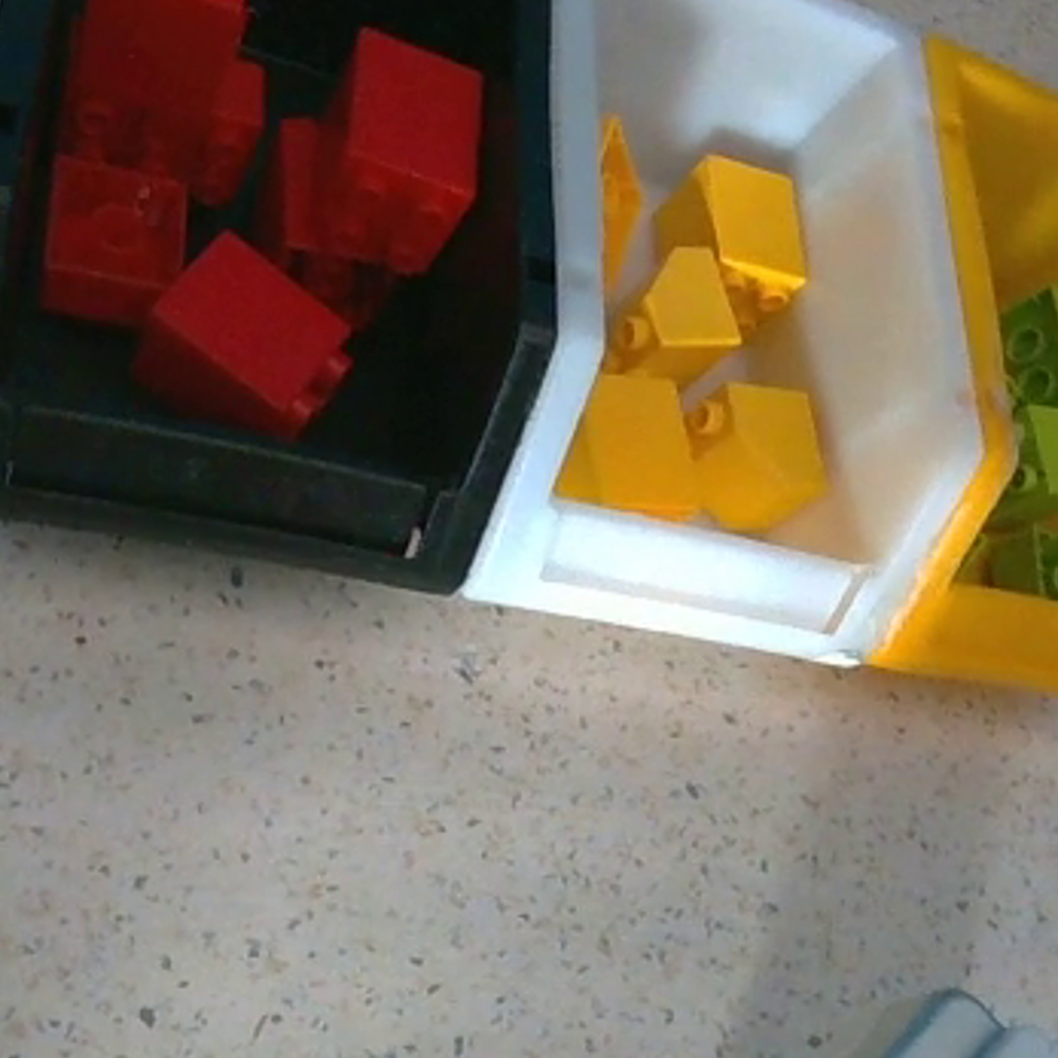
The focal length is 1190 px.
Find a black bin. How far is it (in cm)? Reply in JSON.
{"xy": [47, 440], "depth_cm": 24.4}
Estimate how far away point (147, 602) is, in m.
0.28
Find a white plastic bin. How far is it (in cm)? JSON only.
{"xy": [711, 53], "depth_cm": 34.2}
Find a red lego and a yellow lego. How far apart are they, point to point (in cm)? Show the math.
Red lego: pixel (239, 349), depth ≈ 27.4 cm
Yellow lego: pixel (733, 211), depth ≈ 35.4 cm
Difference in the image plane ≈ 14.7 cm
Depth difference = 35.4 - 27.4 = 8.0 cm
Total distance = sqrt(difference in the image plane^2 + depth difference^2) = sqrt(14.7^2 + 8.0^2) = 16.7 cm
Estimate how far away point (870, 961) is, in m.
0.33
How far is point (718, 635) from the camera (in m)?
0.31
